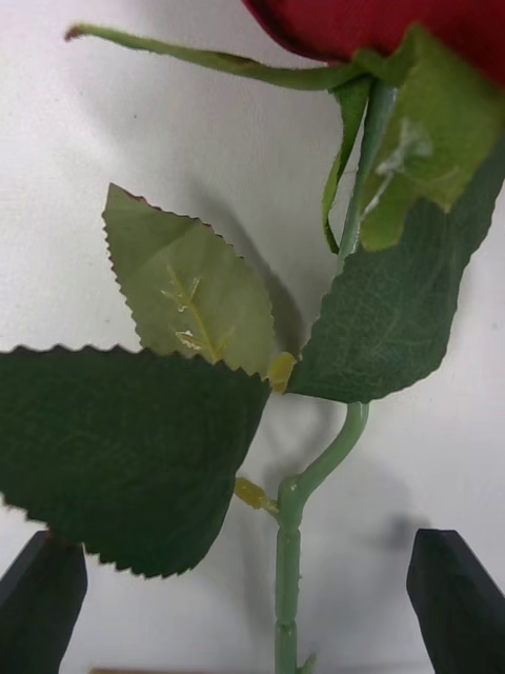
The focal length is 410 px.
Input: Tell me which of point x=193, y=647 and point x=238, y=210 sits nearer to the lens.
Output: point x=238, y=210
Input: Who's farther from the camera here, point x=269, y=654 or point x=229, y=113?
Output: point x=269, y=654
Input: Tell me the distance from the viewpoint to point x=146, y=10. Report lengths in cm.
Output: 8.1 cm
Input: How far is the rose stem at x=289, y=548 from me, looking through this camera (cm)?
Output: 10.4 cm
Input: Estimate how far from the lens point x=303, y=482 is. Report lengths in cm.
Output: 9.9 cm
